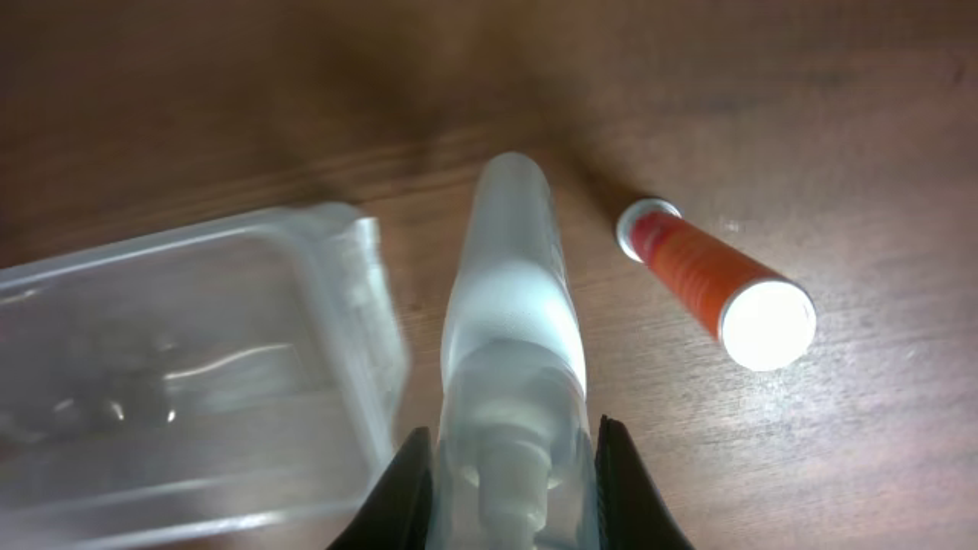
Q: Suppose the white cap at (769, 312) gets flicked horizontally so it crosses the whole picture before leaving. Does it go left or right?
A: left
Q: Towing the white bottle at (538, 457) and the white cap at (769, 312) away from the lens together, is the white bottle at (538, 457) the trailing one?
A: yes
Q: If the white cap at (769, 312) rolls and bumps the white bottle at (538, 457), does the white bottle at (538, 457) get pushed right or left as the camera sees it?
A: left
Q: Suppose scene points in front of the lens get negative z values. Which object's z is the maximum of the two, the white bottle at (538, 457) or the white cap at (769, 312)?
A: the white bottle
